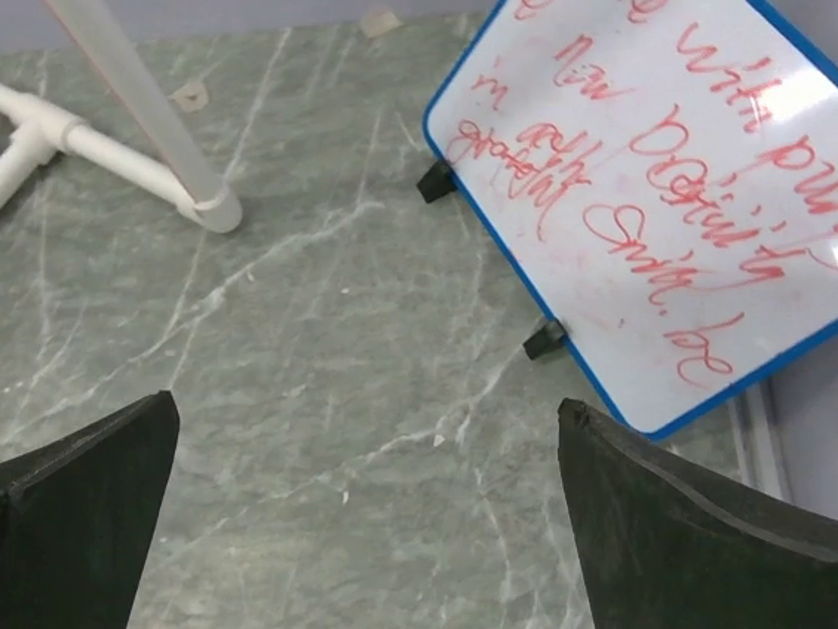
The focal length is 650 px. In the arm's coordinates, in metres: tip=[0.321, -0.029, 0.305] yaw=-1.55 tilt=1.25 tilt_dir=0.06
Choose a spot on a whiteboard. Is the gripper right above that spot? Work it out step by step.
Whiteboard: at (697, 198)
Going straight down, the gripper lands at: (437, 525)
Error right in the image: about 0.160 m
Error up in the image: about 0.167 m
Image right, in the arm's axes = (cos(yaw), sin(yaw)) = (cos(-1.55), sin(-1.55)) = (0.021, -1.000)
Image up, in the arm's axes = (-sin(yaw), cos(yaw)) = (1.000, 0.021)
Move = error right * image right + error up * image up = 0.160 * (0.021, -1.000) + 0.167 * (1.000, 0.021) = (0.170, -0.156) m
Goal = tip + move = (0.321, -0.029) + (0.170, -0.156) = (0.491, -0.185) m
Length of the move = sqrt(0.170^2 + (-0.156)^2) = 0.231 m
Lined up (within 0.02 m)? 0.231 >= 0.02, so no
